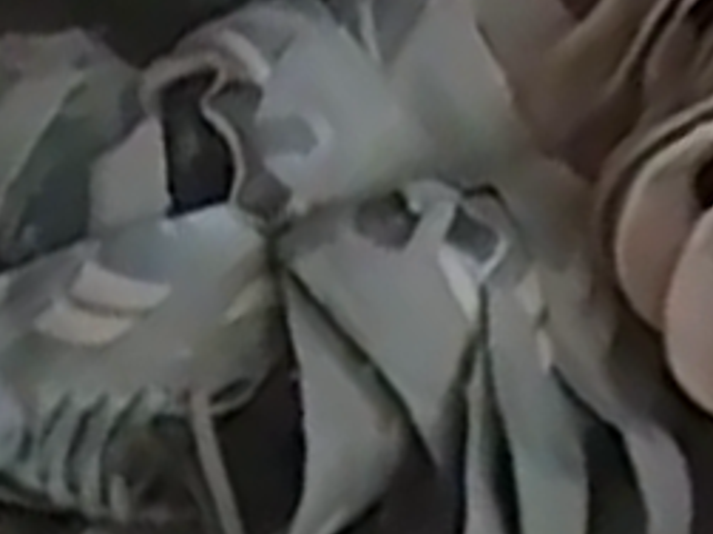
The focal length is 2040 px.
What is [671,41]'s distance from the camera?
1023 millimetres

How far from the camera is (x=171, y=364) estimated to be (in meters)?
0.889

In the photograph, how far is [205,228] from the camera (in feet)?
2.990

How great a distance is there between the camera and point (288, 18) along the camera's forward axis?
3.179 feet

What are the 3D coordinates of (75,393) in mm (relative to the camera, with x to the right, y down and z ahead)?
(-122, 55, 889)

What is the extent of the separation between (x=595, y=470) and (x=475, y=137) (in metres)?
0.202

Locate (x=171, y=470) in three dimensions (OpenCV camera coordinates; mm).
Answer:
(-82, 90, 915)

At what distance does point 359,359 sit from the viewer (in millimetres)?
852

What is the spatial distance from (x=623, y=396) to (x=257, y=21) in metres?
0.254

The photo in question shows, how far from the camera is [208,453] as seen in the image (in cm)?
90.2

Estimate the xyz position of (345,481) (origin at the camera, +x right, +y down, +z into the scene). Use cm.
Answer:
(-0.5, 8.9, 84.7)

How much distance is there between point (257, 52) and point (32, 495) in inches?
8.94

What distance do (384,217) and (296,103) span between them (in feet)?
0.325

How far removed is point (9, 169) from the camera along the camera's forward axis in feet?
3.026

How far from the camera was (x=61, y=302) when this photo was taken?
893 millimetres

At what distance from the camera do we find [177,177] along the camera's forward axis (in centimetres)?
92.4

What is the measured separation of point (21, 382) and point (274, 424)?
111 mm
